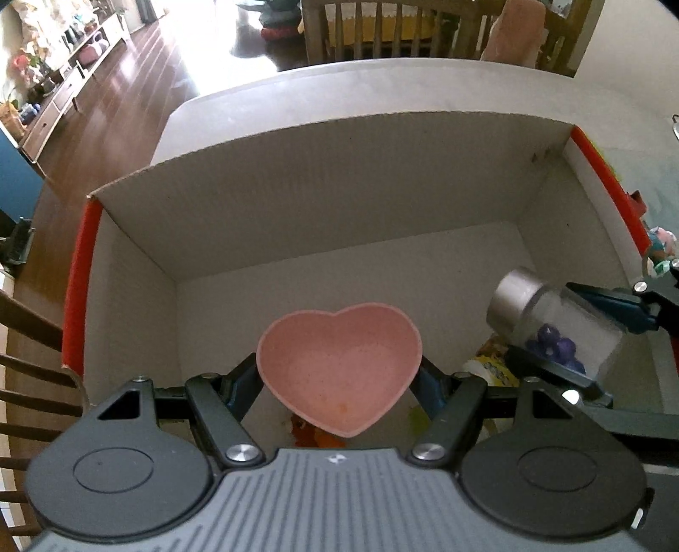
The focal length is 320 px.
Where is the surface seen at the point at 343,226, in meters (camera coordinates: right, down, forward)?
(0.005, -0.037, 0.205)

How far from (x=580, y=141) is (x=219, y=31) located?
310.4 cm

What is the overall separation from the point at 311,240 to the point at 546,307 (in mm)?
149

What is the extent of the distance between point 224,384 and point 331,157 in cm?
11.5

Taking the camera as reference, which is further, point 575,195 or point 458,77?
point 458,77

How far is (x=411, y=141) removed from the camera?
0.486 feet

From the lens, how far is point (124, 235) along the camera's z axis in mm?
151

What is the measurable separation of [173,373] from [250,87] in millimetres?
329

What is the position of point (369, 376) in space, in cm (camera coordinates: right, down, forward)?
(1.5, 4.3, 14.4)

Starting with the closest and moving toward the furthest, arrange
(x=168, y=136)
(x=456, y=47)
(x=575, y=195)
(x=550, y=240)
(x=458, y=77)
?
(x=575, y=195), (x=550, y=240), (x=168, y=136), (x=458, y=77), (x=456, y=47)

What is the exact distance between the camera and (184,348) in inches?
7.92

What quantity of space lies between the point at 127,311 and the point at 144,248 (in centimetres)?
4.7

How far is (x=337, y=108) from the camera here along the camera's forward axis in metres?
0.30

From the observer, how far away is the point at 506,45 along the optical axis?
2.194 ft

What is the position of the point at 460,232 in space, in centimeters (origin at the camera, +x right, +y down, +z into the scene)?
(9.6, -4.0, 23.3)

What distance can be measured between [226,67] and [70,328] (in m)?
2.29

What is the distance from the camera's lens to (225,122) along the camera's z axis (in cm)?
29.9

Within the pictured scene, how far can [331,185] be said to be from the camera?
168 millimetres

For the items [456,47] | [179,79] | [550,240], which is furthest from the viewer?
[179,79]

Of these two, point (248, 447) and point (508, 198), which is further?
point (508, 198)

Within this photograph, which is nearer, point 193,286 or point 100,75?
point 193,286

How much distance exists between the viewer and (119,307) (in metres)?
0.14

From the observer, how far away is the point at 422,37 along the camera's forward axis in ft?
4.32
